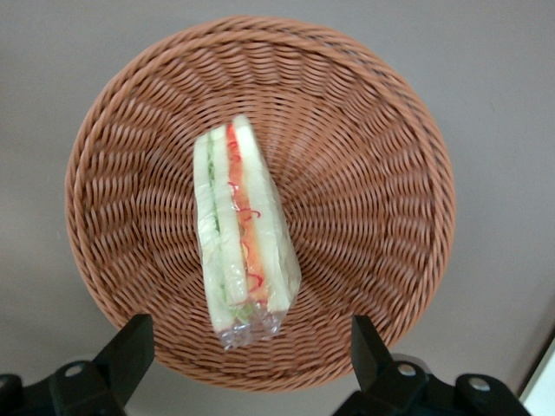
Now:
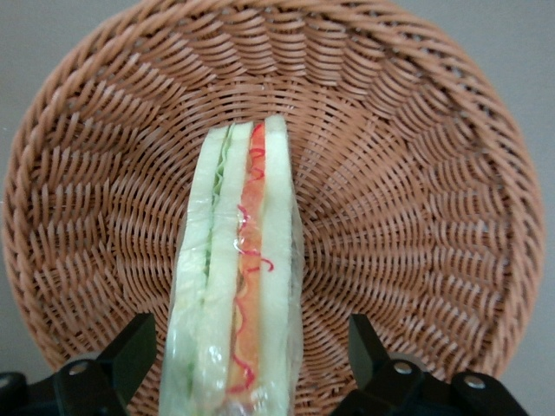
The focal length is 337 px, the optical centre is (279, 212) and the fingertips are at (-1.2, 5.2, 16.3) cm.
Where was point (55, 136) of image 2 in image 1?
[92, 170]
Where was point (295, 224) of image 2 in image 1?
[269, 184]
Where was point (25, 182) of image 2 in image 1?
[80, 208]
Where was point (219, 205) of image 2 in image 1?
[216, 185]
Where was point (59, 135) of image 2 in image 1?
[94, 169]
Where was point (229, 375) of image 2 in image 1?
[247, 283]
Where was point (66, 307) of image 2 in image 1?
[127, 294]
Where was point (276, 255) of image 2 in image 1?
[260, 206]
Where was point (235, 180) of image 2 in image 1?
[222, 166]
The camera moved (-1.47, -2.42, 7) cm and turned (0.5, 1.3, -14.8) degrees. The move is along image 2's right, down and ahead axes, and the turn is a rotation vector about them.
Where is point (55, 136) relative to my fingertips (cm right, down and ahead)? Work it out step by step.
In image 1: (92, 170)
Lens distortion: small
Corrected for the turn = (92, 170) rotated by (-0.5, -1.3, 14.8) degrees = (99, 125)
Disparity in x = 99 − 55 = 44 px
Pixels from centre = 99 − 279 = -180 px
Depth = (focal length × move right − pixels from centre × move ahead) ÷ disparity = (337 × (-1.47) − (-180) × 7) ÷ 44 = (-495.39 − (-1260)) ÷ 44 = 764.61 ÷ 44 = 17.4 cm
Right of the camera ≈ -11.7 cm
Down from the camera ≈ -4.0 cm
Offset = (right, down, depth) − fingertips = (-11.7, -4.0, 17.4) − (-1.2, 5.2, 16.3) = (-10.5, -9.2, 1.1) cm
Would the fingertips close on that exact spot? no
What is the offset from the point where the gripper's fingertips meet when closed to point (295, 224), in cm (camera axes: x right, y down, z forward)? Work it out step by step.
In image 1: (269, 184)
Lens distortion: small
Corrected for the turn = (269, 184) rotated by (-0.5, -1.3, 14.8) degrees = (269, 184)
Disparity in y = 184 − 224 = -40 px
Pixels from centre = 184 − 212 = -28 px
Depth = (focal length × move down − pixels from centre × move ahead) ÷ disparity = (337 × (-2.42) − (-28) × 7) ÷ (-40) = (-815.54 − (-196)) ÷ (-40) = -619.54 ÷ (-40) = 15.5 cm
Right of the camera = (x − centre x) × depth ÷ focal length = (295 − 279) × 15.5 ÷ 337 = 0.7 cm
Down from the camera = (y − centre y) × depth ÷ focal length = (224 − 212) × 15.5 ÷ 337 = 0.6 cm
Offset = (right, down, depth) − fingertips = (0.7, 0.6, 15.5) − (-1.2, 5.2, 16.3) = (1.9, -4.6, -0.8) cm
Would the fingertips close on that exact spot? no
